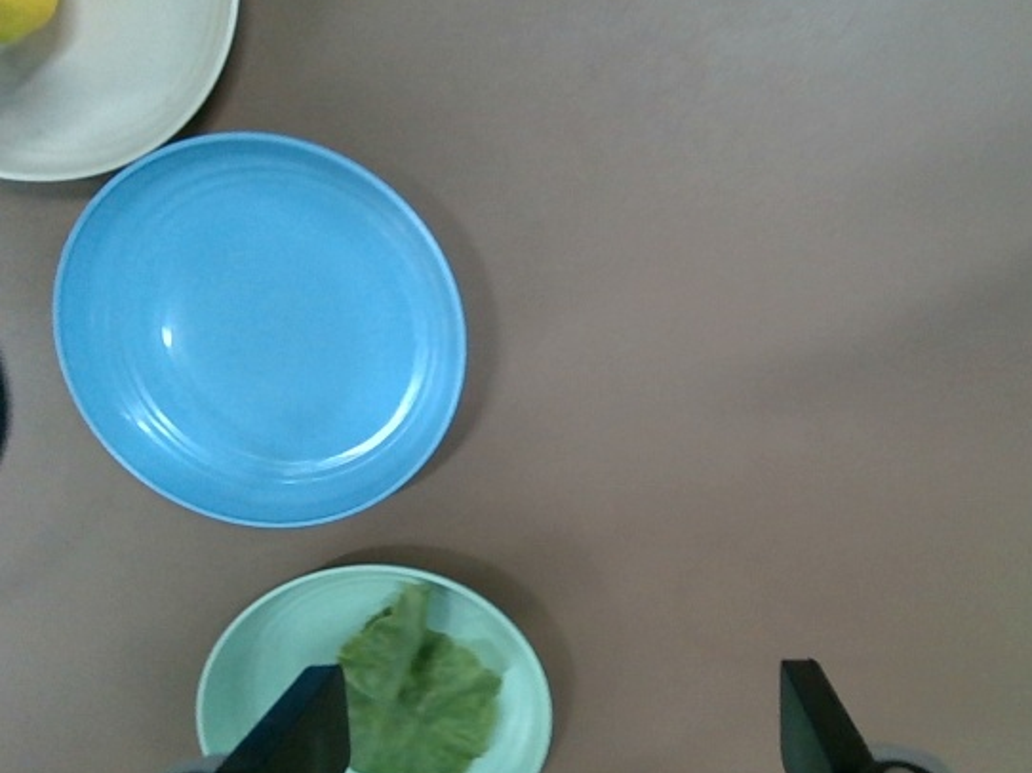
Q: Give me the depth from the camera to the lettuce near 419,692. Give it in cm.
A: It's 43.3 centimeters away.
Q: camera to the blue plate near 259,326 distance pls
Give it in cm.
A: Roughly 38.4 centimeters from the viewpoint.
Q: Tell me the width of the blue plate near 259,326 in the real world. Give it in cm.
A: 20.0 centimeters, roughly.
